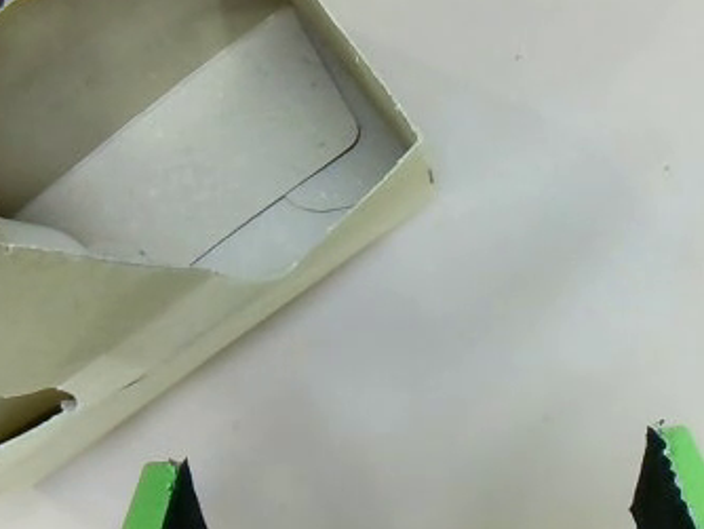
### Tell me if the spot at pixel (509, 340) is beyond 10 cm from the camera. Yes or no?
Yes.

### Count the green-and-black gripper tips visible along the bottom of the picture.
Two

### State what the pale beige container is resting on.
The pale beige container is resting on a plain whitish surface.

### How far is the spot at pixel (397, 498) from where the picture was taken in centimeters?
23 cm.

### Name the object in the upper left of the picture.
An open, pale beige container

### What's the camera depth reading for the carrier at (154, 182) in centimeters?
26 cm.

